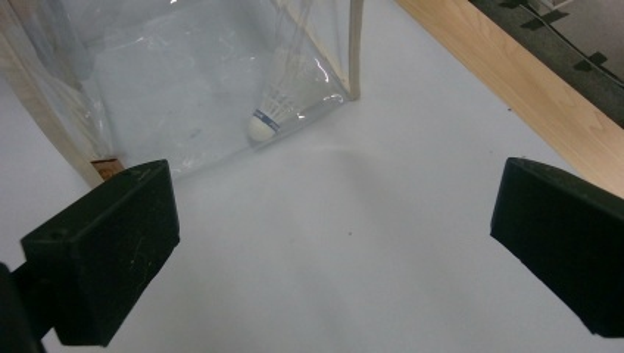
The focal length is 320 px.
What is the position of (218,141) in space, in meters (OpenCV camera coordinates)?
(-0.086, -0.032, 0.298)

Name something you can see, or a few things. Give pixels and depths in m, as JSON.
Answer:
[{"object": "shuttlecock", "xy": [271, 112], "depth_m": 0.312}, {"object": "bag", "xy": [184, 74], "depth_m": 0.333}]

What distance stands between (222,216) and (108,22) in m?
0.284

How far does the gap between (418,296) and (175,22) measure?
0.377 meters

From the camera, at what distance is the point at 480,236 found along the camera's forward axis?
26.3 centimetres

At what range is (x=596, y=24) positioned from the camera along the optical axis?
4.187 ft

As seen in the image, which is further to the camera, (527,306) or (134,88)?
(134,88)

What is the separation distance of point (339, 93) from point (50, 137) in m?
0.234

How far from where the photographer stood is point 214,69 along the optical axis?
335mm

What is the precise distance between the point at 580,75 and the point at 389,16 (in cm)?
124.4

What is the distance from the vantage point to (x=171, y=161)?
0.289 meters

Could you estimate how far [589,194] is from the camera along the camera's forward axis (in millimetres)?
67

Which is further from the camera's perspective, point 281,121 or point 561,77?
point 561,77

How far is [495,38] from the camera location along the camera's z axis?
0.381m

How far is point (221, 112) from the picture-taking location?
0.311m

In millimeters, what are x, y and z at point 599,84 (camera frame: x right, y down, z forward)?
(1056, -336, 1165)

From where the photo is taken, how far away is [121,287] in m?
0.066

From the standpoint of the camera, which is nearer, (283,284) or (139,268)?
(139,268)
